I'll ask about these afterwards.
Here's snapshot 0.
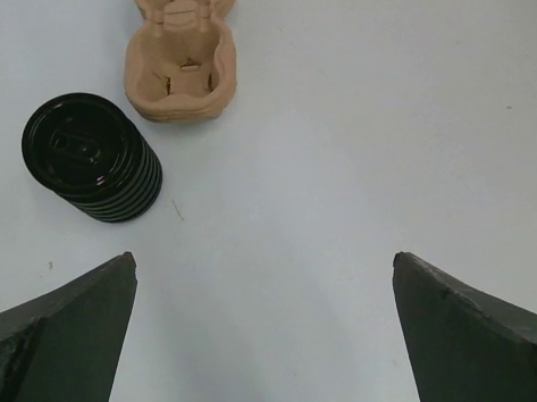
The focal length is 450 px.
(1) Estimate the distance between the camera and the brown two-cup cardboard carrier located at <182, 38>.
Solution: 43.8cm
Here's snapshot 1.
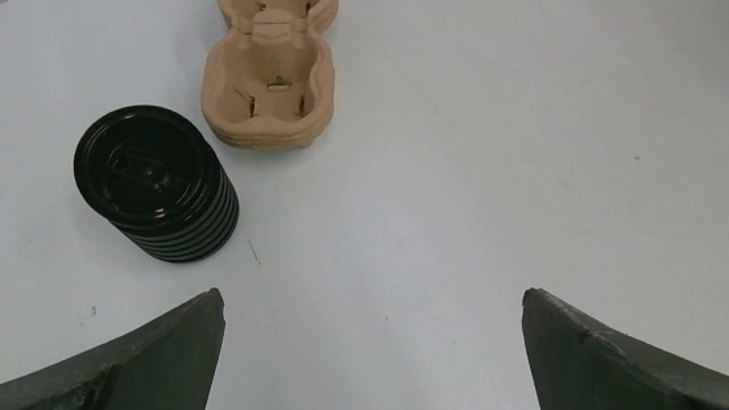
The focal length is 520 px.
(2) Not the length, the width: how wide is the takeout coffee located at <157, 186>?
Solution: 8.7cm
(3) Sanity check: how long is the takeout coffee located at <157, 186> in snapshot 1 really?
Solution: 12.7cm
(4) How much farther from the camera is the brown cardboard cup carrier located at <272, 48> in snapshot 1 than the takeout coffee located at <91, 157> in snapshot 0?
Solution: 5.7cm
